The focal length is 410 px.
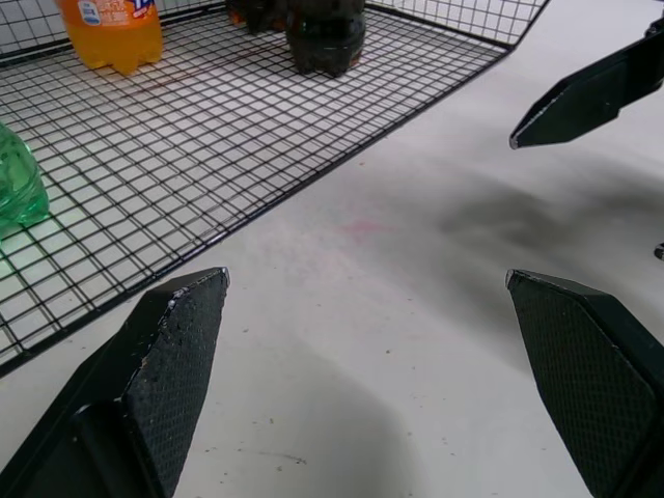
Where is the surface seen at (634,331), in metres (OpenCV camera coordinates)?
(0.049, 0.013, 0.065)

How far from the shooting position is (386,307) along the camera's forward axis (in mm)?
160

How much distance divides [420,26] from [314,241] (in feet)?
1.01

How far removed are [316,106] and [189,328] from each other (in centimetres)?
22.6

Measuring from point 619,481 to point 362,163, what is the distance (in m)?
0.19

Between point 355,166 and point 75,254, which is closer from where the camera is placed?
point 75,254

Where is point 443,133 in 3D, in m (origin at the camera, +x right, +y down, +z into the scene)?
(0.071, -0.075, 0.259)

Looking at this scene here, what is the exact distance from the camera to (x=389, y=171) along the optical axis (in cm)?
22.6

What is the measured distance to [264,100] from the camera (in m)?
0.28

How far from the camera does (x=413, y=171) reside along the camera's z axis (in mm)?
227

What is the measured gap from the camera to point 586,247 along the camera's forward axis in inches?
7.41

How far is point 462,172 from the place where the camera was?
0.750ft

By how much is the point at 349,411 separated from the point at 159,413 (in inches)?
3.04

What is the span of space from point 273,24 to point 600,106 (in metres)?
0.28

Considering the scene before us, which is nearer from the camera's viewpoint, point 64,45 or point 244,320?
point 244,320

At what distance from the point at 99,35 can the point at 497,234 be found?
27.8cm

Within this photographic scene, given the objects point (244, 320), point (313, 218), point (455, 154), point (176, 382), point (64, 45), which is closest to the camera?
point (176, 382)

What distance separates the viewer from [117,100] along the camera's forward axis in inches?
10.62

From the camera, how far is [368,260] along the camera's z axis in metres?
0.18

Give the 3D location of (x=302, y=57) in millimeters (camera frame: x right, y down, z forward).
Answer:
(-21, -139, 293)

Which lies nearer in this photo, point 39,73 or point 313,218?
point 313,218

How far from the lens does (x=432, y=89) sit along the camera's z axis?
0.30 metres

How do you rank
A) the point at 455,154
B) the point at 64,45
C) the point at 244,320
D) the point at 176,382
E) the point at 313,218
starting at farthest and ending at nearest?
the point at 64,45
the point at 455,154
the point at 313,218
the point at 244,320
the point at 176,382
